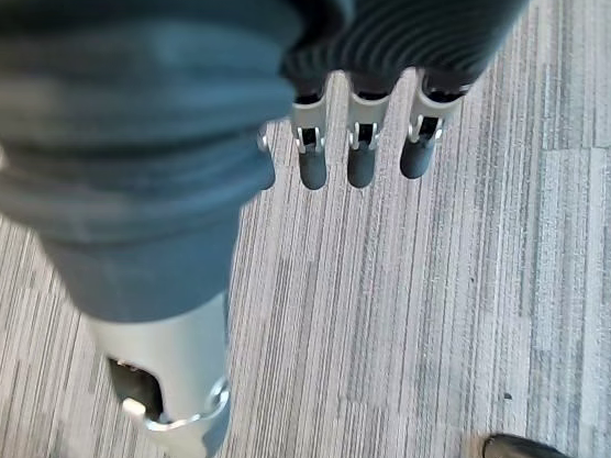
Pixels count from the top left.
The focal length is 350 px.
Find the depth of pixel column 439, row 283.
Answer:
The z-distance from the camera to pixel column 439, row 283 is 57.3 centimetres.
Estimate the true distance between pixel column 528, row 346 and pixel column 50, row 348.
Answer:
Straight-line distance, pixel column 528, row 346 to pixel column 50, row 348: 125.5 centimetres.
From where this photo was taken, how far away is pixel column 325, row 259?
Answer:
The range from the camera to pixel column 325, row 259 is 64.9 centimetres.
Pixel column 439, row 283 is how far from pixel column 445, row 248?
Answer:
The vector from pixel column 445, row 248 to pixel column 439, row 283 has a length of 5.9 centimetres.
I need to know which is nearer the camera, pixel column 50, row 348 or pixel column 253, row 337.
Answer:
From the camera's viewpoint, the closer of pixel column 50, row 348 and pixel column 253, row 337 is pixel column 253, row 337.
